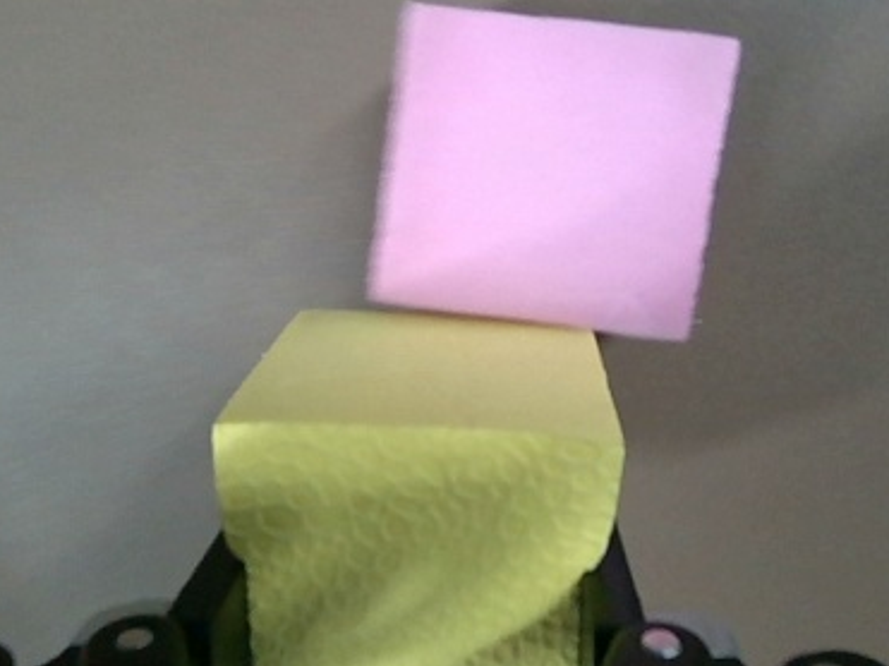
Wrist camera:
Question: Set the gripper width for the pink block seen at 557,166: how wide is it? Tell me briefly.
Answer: Around 2.6 inches across.

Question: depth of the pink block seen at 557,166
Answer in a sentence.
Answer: It's roughly 7.1 inches from the lens.

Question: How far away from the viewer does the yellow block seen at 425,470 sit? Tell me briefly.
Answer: Somewhere near 5.1 inches.

